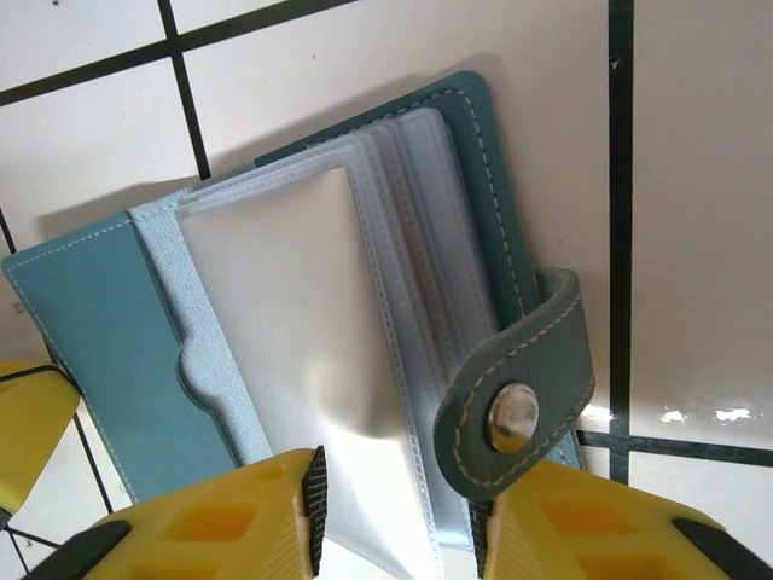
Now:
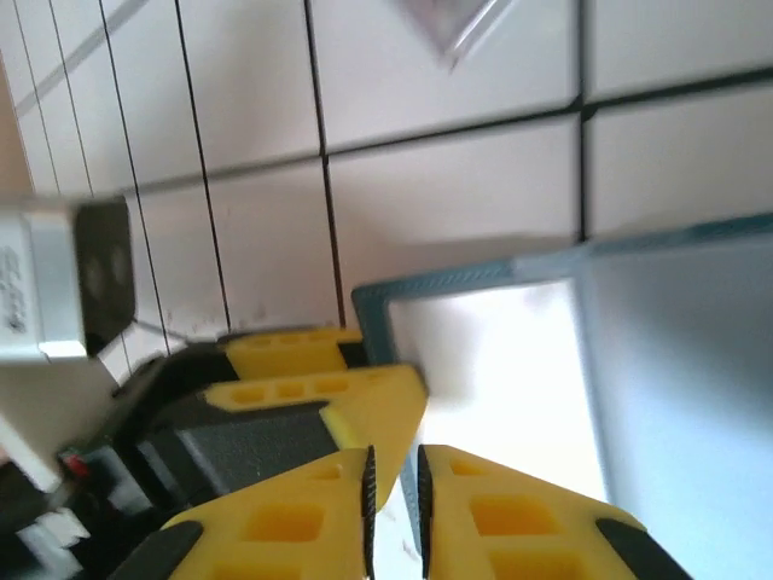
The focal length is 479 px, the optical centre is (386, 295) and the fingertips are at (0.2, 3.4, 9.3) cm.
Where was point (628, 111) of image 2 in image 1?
[200, 45]
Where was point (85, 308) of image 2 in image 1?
out of view
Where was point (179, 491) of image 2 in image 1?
out of view
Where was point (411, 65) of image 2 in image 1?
out of view
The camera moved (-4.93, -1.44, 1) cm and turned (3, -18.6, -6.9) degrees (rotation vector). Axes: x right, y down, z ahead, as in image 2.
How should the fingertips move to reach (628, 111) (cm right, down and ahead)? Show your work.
In image 1: (200, 45)
Lens distortion: small
With the camera's turn undone = (200, 45) rotated by (-3, 18.6, 6.9) degrees = (393, 80)
Parallax in x = 393 - 628 = -235 px
Pixels from centre = 393 - 386 = 7 px
Depth = (focal length * move right - pixels from centre * move ahead) / parallax = (479 * (-4.93) - 7 * 1) / (-235) = (-2361.47 - 7) / (-235) = -2368.47 / (-235) = 10.1 cm
Right of the camera = (x - centre x) * depth / focal length = (628 - 386) * 10.1 / 479 = 5.1 cm
Down from the camera = (y - centre y) * depth / focal length = (111 - 295) * 10.1 / 479 = -3.9 cm
From the fingertips = (right, down, depth) - fingertips = (5.1, -3.9, 10.1) - (0.2, 3.4, 9.3) = (4.9, -7.3, 0.8) cm
If I closed now, would that point be between the fingertips? no
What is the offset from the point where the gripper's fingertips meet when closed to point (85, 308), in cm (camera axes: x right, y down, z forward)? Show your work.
In image 1: out of view, so can't triangulate
Depth by eye ~ 12.2 cm
Right of the camera ~ -7.8 cm
Down from the camera ~ 0.4 cm
From the fingertips = (right, down, depth) - fingertips = (-7.8, 0.4, 12.2) - (0.2, 3.4, 9.3) = (-8.0, -3.0, 2.9) cm
If I closed now, would that point be between the fingertips? no
